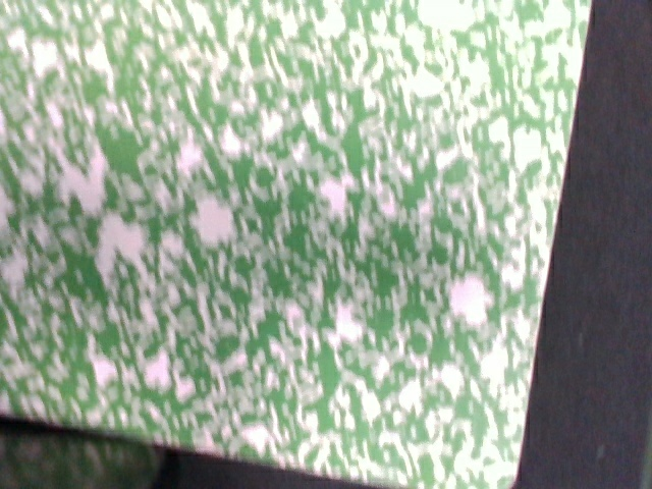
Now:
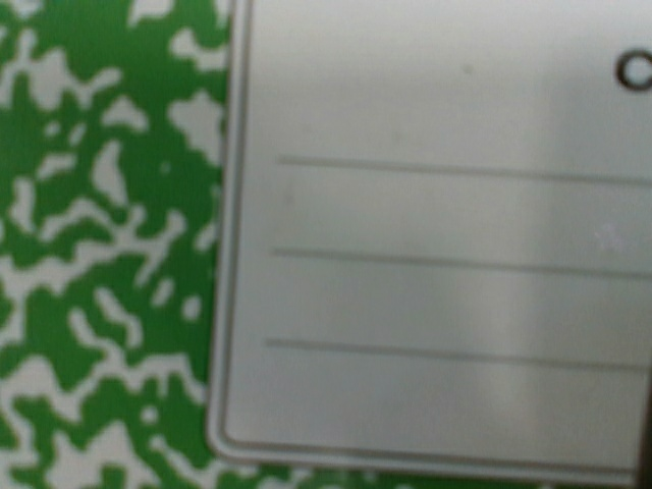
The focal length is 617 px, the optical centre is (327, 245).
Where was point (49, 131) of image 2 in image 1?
out of view
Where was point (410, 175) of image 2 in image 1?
out of view
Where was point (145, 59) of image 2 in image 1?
out of view
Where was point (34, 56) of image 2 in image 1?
out of view
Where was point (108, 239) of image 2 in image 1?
out of view
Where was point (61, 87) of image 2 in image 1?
out of view
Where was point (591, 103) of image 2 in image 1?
out of view
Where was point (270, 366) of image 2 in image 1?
out of view
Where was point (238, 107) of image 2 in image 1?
out of view
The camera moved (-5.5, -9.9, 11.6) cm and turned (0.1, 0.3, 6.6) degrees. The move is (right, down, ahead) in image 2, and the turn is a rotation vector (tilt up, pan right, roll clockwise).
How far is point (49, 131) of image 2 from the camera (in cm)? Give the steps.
In image 1: out of view, so can't triangulate
Estimated depth ≈ 4.8 cm
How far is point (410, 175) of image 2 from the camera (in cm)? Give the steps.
In image 1: out of view, so can't triangulate
Estimated depth ≈ 4.8 cm
